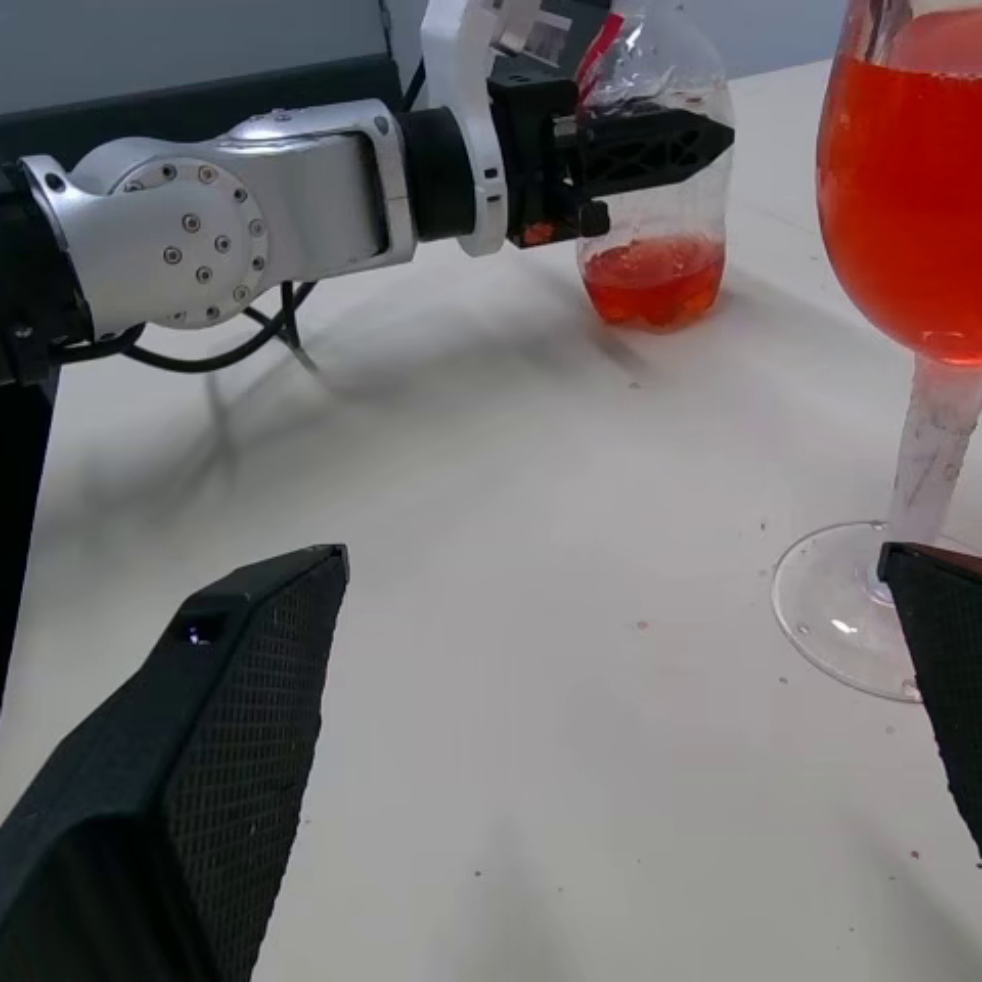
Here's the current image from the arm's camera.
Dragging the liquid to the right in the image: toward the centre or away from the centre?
away from the centre
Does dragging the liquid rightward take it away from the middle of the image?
yes
